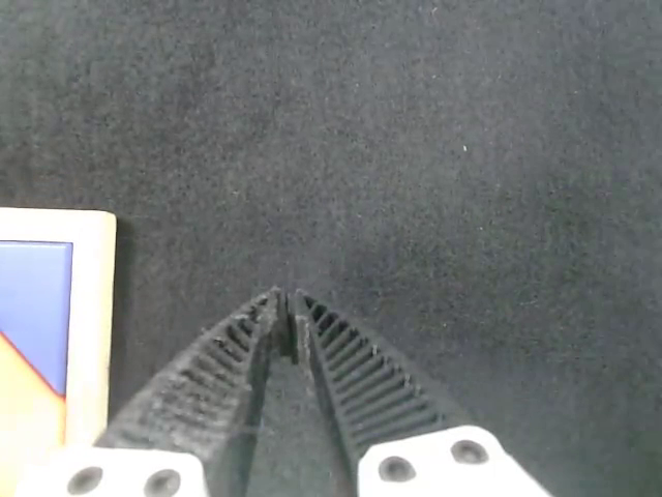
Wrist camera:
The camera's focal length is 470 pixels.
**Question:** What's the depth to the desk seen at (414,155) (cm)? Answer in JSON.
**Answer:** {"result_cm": 15.9}

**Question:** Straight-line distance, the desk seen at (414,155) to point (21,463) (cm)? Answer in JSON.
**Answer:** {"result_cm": 16.1}

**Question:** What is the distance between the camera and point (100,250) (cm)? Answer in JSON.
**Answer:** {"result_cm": 15.6}

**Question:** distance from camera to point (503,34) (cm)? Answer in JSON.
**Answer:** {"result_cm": 16.1}

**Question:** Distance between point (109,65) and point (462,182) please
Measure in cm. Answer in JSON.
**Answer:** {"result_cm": 12.7}

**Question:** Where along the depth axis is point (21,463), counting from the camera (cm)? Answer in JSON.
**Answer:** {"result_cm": 14.8}

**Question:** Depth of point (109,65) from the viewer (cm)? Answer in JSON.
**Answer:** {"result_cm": 16.2}

